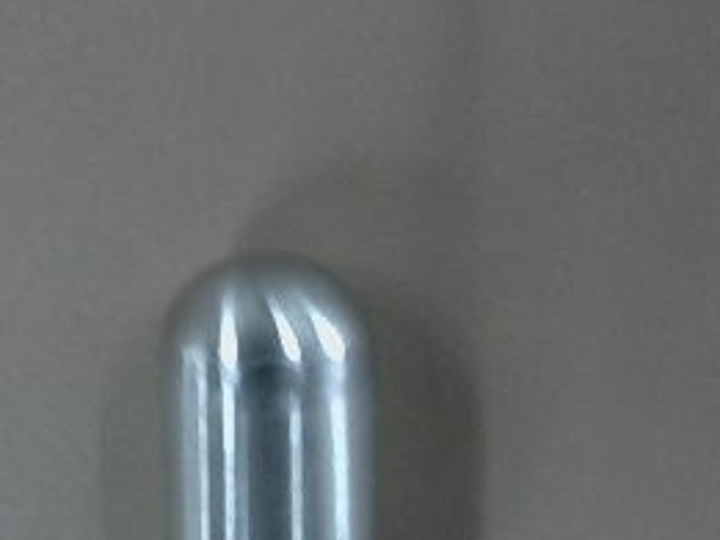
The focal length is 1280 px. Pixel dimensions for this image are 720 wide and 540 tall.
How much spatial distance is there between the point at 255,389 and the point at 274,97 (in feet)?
0.108

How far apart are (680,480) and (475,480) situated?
2.3 centimetres

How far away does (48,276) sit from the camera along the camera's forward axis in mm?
148

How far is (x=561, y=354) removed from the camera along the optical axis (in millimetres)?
150

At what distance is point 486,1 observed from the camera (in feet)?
0.465

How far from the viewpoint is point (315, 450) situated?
14.4 centimetres

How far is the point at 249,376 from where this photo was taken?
14.1 centimetres

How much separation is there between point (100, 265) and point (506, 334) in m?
0.048

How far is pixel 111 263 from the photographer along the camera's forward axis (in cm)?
14.8

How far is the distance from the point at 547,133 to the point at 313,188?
2.7 centimetres

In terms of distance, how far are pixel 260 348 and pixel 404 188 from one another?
0.080 feet

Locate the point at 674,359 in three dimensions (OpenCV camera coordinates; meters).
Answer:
(0.036, 0.010, 0.151)

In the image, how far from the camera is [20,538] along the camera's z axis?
0.510 feet

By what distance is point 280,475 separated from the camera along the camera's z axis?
14.3 centimetres

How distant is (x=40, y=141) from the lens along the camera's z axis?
0.476 feet

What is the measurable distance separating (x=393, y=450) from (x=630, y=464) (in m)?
0.027

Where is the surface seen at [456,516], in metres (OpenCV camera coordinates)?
(0.011, 0.029, 0.154)

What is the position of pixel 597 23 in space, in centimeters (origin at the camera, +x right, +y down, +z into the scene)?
(2.5, -2.7, 14.2)
